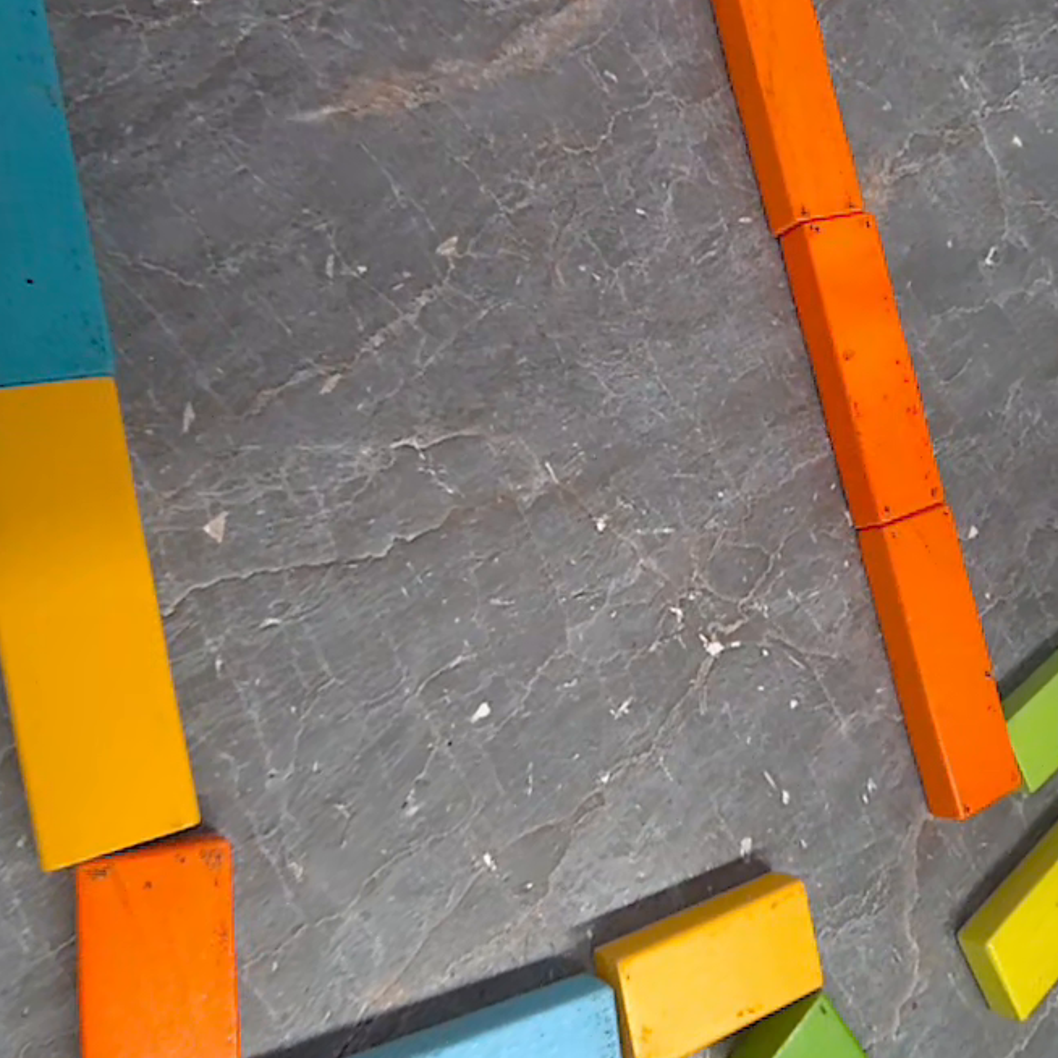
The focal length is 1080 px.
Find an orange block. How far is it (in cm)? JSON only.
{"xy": [156, 898], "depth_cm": 22.0}
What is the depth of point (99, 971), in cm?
21.4
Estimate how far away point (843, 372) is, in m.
0.331
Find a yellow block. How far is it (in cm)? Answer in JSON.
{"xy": [38, 440], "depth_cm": 21.8}
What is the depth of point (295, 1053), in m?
0.243
